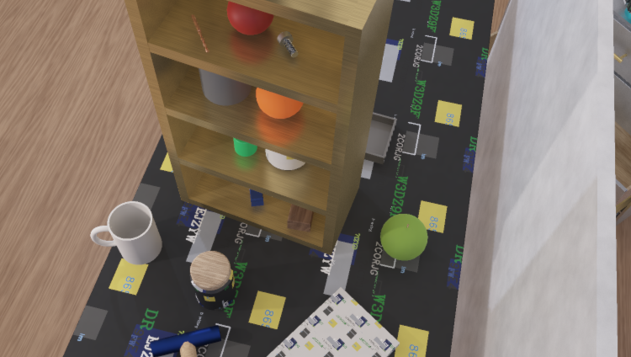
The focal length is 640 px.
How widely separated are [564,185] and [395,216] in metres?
0.340

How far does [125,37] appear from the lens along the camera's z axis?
2608 millimetres

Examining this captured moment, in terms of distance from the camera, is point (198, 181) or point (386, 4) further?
point (198, 181)

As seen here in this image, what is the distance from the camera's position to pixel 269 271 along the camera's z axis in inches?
44.53

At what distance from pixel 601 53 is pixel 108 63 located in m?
2.098

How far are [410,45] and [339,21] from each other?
778 millimetres

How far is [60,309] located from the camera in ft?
6.588

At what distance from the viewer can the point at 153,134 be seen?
236.5 cm

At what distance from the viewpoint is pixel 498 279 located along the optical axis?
1.105 m

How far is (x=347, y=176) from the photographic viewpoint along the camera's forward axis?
98.1 centimetres

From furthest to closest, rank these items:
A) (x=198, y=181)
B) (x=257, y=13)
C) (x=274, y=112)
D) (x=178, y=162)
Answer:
(x=198, y=181) > (x=178, y=162) > (x=274, y=112) > (x=257, y=13)

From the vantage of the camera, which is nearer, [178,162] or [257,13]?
[257,13]

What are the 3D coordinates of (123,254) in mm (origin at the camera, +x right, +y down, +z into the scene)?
(-331, 131, 1109)

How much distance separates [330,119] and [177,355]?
1.509 feet

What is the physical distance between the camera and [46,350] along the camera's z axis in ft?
6.364

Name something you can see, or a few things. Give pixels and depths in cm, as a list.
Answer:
- jar [213, 280]: 101.0 cm
- mug [131, 226]: 114.7 cm
- bolt [287, 43]: 82.5 cm
- hammer [187, 348]: 103.0 cm

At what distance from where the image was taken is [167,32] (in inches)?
33.24

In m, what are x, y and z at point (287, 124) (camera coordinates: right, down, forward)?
(-0.041, -0.079, 0.942)
